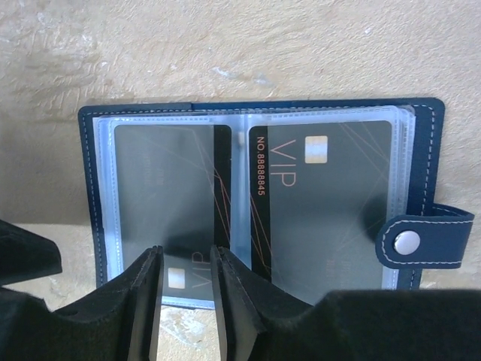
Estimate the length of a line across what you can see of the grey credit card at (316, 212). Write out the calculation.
Real span ≈ 5.7 cm
Opposite edges: (251, 214), (387, 211)
Span in the image = √((387 - 251)² + (214 - 211)²) = 136 px
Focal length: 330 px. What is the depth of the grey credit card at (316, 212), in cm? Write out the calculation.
Depth = focal length · real span / span in the image = 330 · 5.7 / 136 = 13.8 cm
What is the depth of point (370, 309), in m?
0.03
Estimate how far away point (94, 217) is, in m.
0.17
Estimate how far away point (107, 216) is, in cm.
17.1
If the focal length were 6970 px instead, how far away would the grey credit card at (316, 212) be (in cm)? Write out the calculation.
Depth = focal length · real span / span in the image = 6970 · 5.7 / 136 = 292.1 cm
